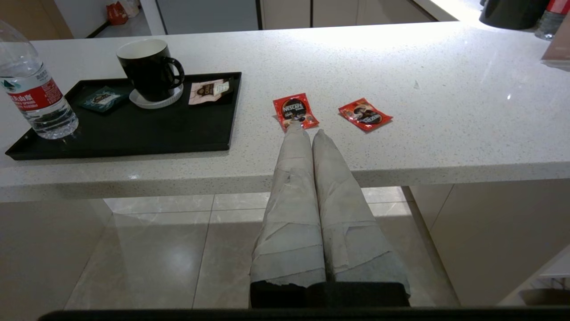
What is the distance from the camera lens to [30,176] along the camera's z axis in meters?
0.433

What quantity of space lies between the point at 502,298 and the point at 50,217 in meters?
1.543

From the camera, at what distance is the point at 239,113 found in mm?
538

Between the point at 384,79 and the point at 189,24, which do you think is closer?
the point at 384,79

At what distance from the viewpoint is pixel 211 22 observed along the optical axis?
1.903 meters

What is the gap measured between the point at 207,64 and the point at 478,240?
96.4 cm

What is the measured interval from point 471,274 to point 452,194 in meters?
0.275

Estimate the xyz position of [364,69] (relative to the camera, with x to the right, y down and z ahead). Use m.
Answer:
(0.172, -0.206, 0.646)

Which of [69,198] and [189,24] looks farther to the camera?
[189,24]

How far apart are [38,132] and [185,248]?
0.924m

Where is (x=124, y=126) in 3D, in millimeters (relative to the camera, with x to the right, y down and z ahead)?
(-298, -63, 516)

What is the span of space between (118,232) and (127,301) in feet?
1.163

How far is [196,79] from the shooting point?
2.041 feet

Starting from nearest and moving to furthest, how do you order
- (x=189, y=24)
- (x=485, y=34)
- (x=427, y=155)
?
1. (x=427, y=155)
2. (x=485, y=34)
3. (x=189, y=24)

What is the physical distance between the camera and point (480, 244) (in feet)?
2.945

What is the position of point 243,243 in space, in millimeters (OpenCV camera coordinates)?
(-202, 374, 1299)

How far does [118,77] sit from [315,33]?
53.0 centimetres

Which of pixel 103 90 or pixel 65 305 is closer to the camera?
pixel 103 90

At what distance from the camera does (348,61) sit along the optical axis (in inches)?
26.74

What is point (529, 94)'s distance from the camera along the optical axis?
1.813ft

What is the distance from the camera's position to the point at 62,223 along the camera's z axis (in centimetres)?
111.0

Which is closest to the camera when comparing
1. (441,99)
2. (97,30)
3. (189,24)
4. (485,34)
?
(441,99)

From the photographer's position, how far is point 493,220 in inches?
33.04
